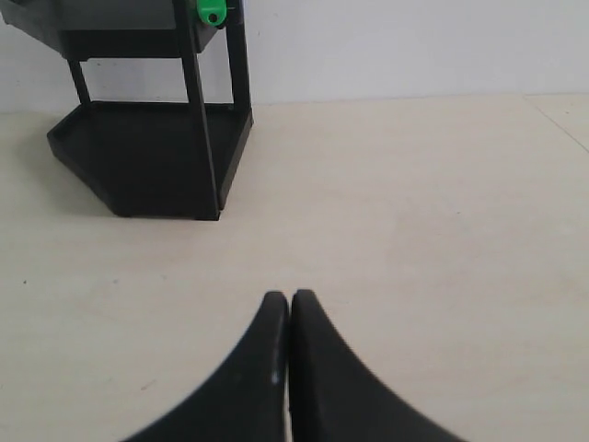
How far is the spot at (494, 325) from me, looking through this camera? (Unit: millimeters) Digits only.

337

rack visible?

yes

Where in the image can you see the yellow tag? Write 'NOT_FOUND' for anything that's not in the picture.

NOT_FOUND

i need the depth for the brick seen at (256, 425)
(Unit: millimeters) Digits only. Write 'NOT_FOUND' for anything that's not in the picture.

NOT_FOUND

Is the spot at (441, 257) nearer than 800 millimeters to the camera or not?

yes

